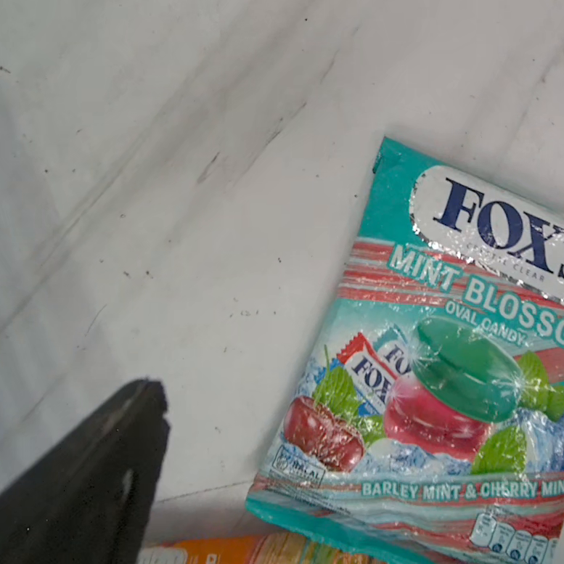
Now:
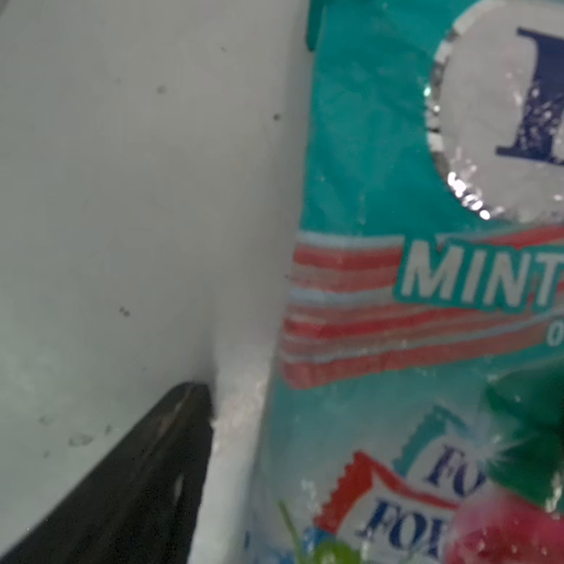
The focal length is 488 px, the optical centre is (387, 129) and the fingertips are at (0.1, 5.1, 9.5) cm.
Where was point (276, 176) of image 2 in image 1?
[352, 217]
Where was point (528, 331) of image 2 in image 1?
[437, 300]
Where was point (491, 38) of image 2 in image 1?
[436, 178]
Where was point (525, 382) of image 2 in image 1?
[434, 325]
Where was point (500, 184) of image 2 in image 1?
[433, 232]
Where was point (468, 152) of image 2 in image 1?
[422, 217]
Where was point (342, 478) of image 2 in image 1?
[351, 341]
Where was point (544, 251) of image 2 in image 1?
[448, 266]
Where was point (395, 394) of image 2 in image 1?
[379, 312]
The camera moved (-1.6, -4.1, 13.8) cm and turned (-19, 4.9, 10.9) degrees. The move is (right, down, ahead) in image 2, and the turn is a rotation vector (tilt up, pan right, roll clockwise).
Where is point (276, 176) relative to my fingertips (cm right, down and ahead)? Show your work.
In image 1: (352, 217)
Lens distortion: small, but non-square pixels can throw off triangulation
Estimated depth: about 9.2 cm
Right of the camera = (x - centre x) * depth / focal length = (276 - 387) * 9.2 / 488 = -2.1 cm
Down from the camera = (y - centre y) * depth / focal length = (176 - 129) * 9.2 / 488 = 0.9 cm
From the fingertips = (right, down, depth) - fingertips = (-2.1, 0.9, 9.2) - (0.1, 5.1, 9.5) = (-2.2, -4.2, -0.3) cm
Between the fingers? no
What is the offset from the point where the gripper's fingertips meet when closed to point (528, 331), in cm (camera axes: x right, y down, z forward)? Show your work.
In image 1: (437, 300)
Lens distortion: small
Corrected for the turn = (437, 300) rotated by (19, -4.9, -10.9) degrees = (408, 124)
Disparity in y = 124 - 331 = -207 px
Pixels from centre = 124 - 129 = -5 px
Depth = (focal length * move down - pixels from centre * move ahead) / disparity = (488 * (-4.1) - (-5) * 13.8) / (-207) = (-2000.8 - (-69)) / (-207) = -1931.8 / (-207) = 9.3 cm
Right of the camera: about 2.7 cm
Down from the camera: about 3.6 cm
From the fingertips = (right, down, depth) - fingertips = (2.7, 3.6, 9.3) - (0.1, 5.1, 9.5) = (2.6, -1.5, -0.2) cm
Between the fingers? maybe
